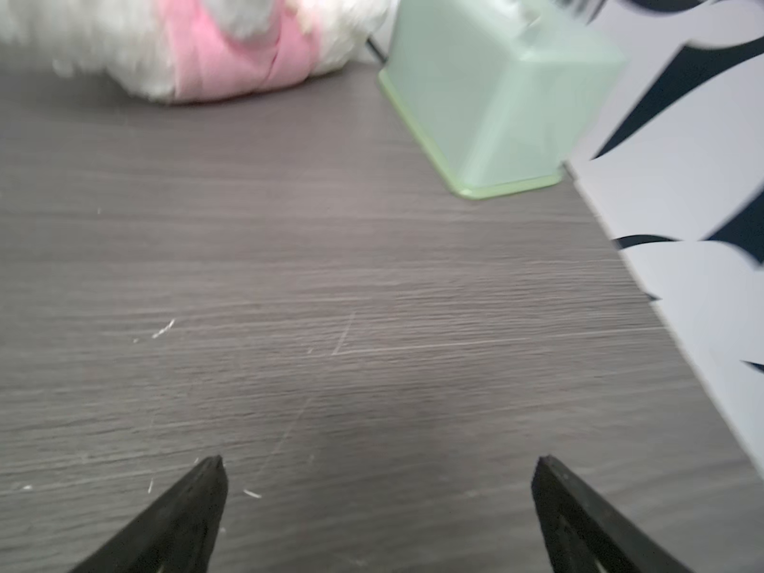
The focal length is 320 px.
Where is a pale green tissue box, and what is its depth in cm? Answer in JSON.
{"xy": [500, 74], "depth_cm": 21.4}
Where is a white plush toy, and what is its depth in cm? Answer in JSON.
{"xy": [181, 50], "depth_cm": 20.8}
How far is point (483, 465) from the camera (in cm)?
15.3
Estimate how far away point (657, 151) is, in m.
0.295
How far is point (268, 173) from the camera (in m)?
0.227
